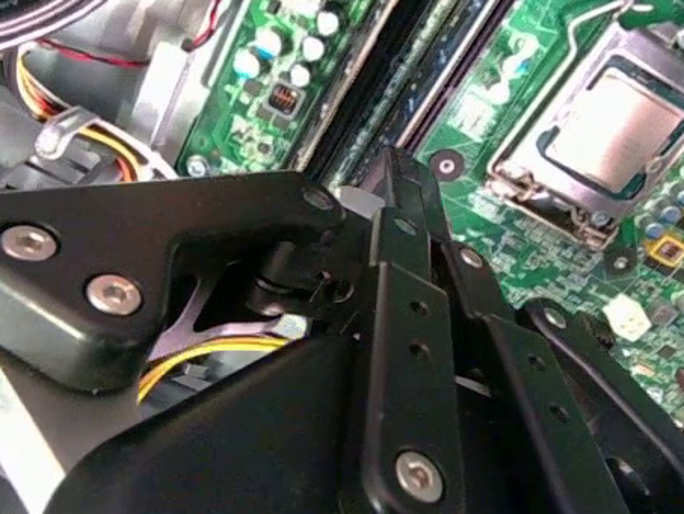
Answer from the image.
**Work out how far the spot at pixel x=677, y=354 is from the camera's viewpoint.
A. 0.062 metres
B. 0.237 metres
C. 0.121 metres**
B

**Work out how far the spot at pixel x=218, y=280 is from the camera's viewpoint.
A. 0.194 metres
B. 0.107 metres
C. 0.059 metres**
B

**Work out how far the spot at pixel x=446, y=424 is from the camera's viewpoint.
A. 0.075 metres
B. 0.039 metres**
A

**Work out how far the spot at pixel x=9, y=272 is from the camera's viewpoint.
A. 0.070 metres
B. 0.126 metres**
A

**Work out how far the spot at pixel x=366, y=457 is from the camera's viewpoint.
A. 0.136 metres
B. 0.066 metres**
B

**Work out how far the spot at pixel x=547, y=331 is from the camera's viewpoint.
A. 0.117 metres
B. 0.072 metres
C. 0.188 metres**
A

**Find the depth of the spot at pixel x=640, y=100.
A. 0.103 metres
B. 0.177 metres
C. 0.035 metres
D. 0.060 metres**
B

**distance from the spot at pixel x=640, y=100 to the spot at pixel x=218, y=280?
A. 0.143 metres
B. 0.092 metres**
A

